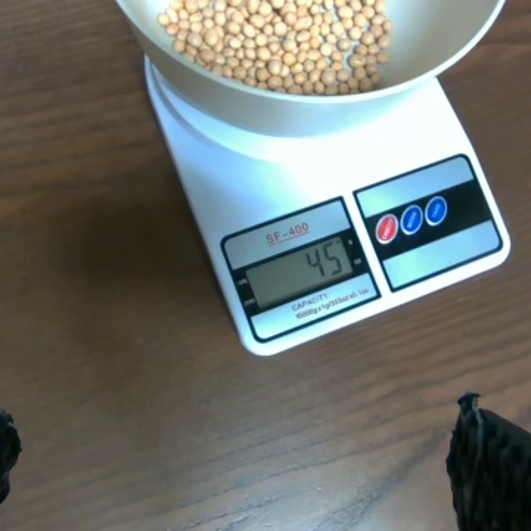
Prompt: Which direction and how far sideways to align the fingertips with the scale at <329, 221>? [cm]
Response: right: 4.7cm

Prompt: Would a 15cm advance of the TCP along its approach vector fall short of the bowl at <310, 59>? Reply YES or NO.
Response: YES

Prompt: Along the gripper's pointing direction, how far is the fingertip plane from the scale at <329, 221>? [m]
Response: 0.158m

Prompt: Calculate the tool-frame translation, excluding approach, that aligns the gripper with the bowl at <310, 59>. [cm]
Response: right: 3.7cm, up: 6.0cm

